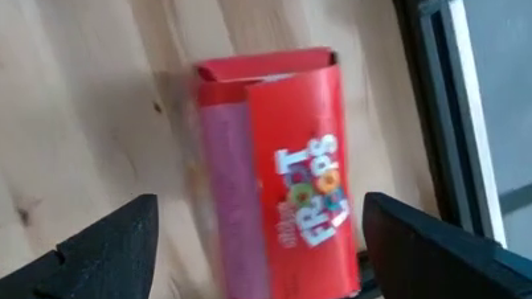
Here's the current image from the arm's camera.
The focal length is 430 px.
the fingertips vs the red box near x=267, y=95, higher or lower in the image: lower
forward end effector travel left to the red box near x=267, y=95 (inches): 0.5
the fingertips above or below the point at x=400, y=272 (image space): above
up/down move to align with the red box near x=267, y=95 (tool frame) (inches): up 1.1
